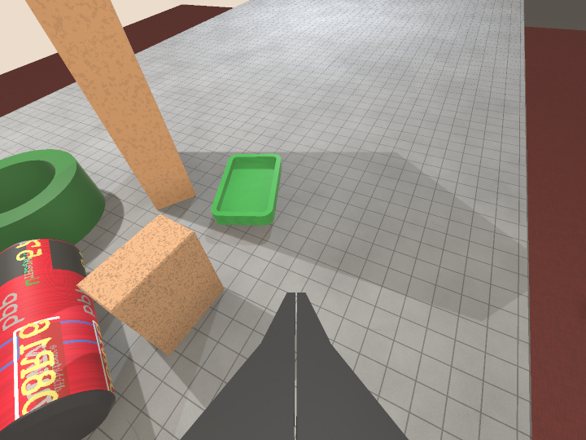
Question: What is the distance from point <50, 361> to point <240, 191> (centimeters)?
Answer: 19.3

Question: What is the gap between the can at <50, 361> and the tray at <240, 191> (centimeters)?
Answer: 10.8

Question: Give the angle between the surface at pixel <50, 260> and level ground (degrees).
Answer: 41

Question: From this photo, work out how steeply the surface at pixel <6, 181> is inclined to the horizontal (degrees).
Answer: 90

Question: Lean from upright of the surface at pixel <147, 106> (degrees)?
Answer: 0

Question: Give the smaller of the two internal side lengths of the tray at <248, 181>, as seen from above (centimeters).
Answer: 4.9

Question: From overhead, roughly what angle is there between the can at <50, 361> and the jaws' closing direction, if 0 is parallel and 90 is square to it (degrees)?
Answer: 54

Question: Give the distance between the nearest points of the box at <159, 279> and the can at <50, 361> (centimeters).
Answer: 1.6

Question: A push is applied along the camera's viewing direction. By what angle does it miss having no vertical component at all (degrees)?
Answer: 49

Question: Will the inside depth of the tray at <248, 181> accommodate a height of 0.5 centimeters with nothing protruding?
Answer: Yes.

